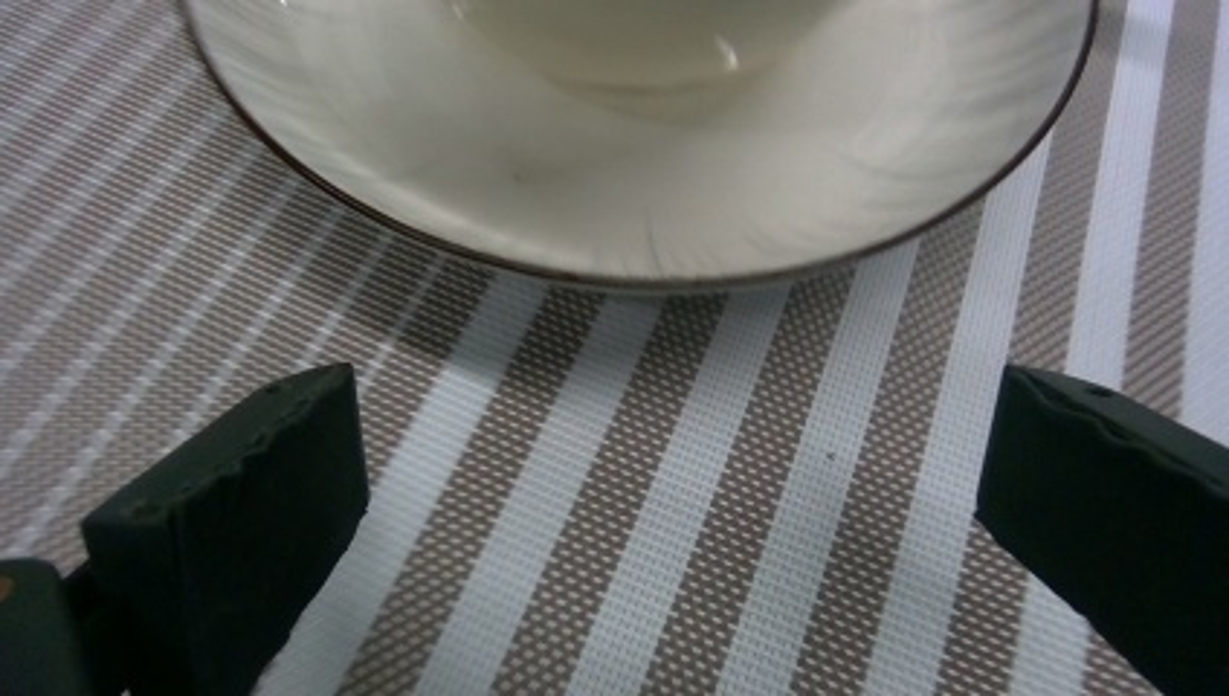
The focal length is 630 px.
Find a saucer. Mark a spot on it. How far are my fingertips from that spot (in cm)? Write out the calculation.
Where the fingertips would meet: pixel (662, 383), depth ≈ 11.2 cm
Saucer: pixel (636, 218), depth ≈ 12.4 cm
Ahead = object depth - fingertip depth = 12.4 - 11.2 = 1.2 cm
Right of the fingertips ≈ -0.4 cm
Down from the fingertips ≈ -3.2 cm
Total distance = √(ahead² + right² + down²) = √(1.2² + (-0.4)² + (-3.2)²) = 3.4 cm
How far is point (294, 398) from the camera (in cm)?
7.2
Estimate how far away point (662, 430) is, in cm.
11.9
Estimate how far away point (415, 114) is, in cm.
13.0
